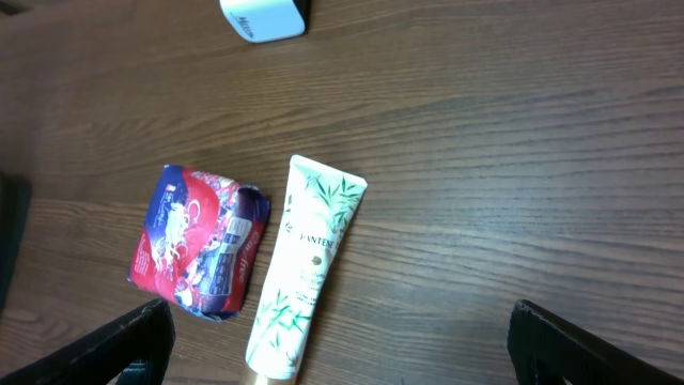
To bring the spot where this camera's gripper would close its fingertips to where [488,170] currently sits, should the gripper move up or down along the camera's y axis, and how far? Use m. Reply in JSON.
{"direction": "up", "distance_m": 0.052}

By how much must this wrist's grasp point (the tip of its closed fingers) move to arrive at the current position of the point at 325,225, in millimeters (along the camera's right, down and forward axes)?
(-11, -6, 198)

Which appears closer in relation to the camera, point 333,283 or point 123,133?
point 333,283

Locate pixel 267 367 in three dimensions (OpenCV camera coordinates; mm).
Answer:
(-58, 143, 280)

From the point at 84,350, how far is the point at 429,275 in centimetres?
26.6

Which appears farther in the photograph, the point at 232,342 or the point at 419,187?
the point at 232,342

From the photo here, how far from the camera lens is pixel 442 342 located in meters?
0.281

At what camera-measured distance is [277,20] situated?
0.390m

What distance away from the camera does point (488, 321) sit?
0.891 ft

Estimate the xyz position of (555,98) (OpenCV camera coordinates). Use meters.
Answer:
(0.181, -0.077, 0.288)

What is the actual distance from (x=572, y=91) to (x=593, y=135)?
0.041 meters

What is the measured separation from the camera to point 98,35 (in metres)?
0.577

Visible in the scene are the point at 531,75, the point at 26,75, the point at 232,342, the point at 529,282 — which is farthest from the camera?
the point at 26,75

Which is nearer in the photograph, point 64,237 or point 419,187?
point 419,187

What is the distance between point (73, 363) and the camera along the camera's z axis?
0.062 m

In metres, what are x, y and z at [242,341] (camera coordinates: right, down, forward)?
(-0.098, 0.153, 0.351)

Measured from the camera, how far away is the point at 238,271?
33.9cm

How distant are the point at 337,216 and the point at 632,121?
24.3 cm

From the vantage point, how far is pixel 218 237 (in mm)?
318

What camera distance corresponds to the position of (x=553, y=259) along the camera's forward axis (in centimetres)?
26.4

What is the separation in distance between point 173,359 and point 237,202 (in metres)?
0.204

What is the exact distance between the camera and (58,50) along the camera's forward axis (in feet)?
2.026

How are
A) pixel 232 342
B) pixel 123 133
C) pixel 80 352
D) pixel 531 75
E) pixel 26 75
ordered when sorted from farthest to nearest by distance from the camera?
pixel 26 75 → pixel 123 133 → pixel 232 342 → pixel 531 75 → pixel 80 352

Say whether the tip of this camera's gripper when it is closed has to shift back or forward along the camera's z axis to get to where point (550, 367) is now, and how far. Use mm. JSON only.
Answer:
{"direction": "back", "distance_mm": 17}

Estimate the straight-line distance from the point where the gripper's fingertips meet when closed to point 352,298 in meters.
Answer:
0.232

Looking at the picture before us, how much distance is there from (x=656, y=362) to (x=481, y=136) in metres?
0.198

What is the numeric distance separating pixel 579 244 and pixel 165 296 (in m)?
0.359
